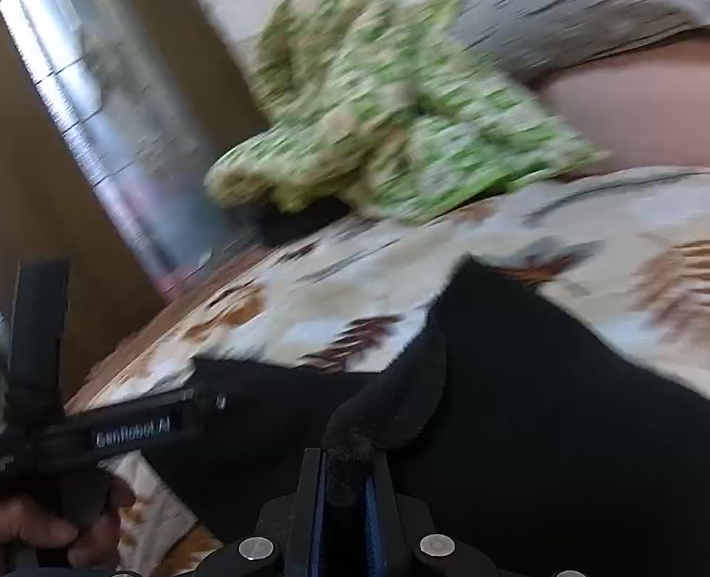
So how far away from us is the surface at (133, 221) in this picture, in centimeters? Looks like 110.1 centimeters.
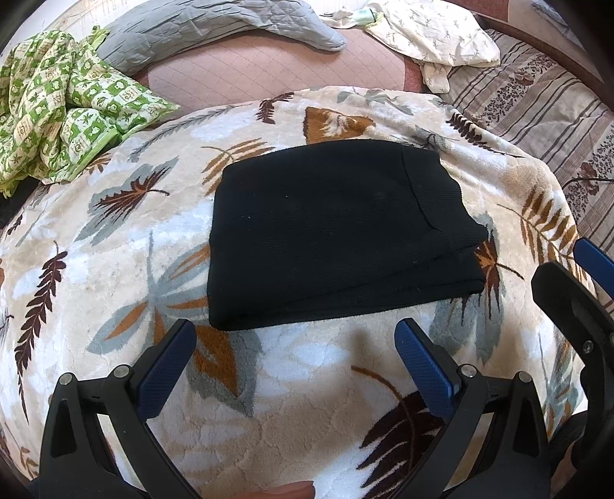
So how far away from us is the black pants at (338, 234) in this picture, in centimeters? Looks like 14.1 centimeters.
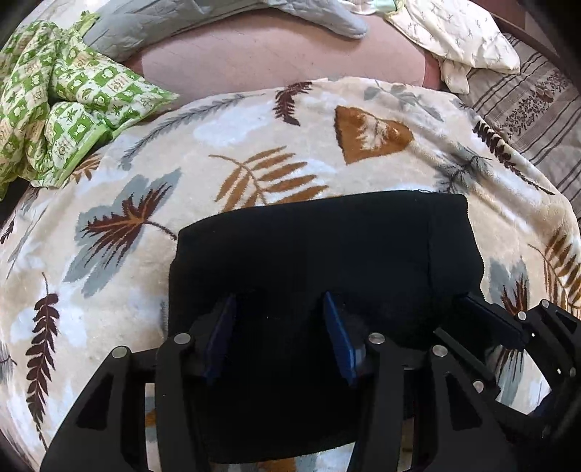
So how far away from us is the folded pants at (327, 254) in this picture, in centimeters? Looks like 11.7 centimeters.
